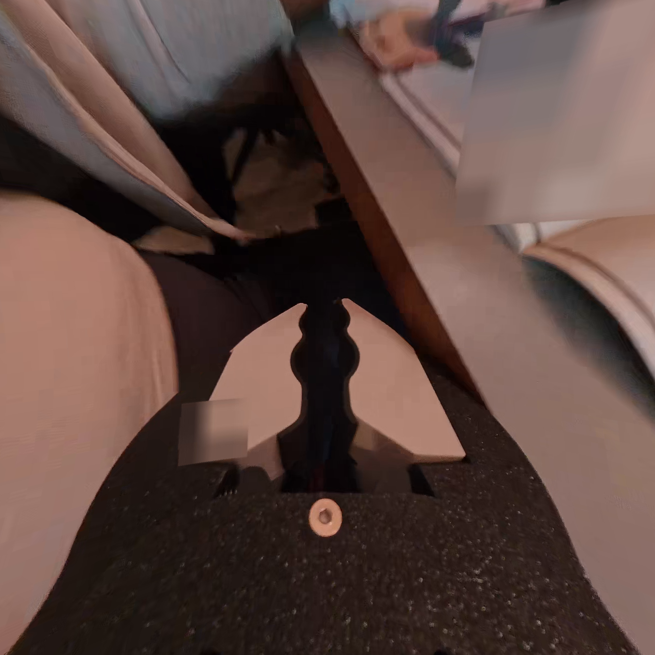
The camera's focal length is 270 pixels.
1. Point 62,188 — depth?
142 millimetres
2. For this image, determine the depth of point 172,37.
141 millimetres
3. Estimate the camera's range to point 514,391.
75 millimetres
4. Range to point 506,287?
88 millimetres
5. What's the distance to point 14,94 from the camera position?
116 millimetres
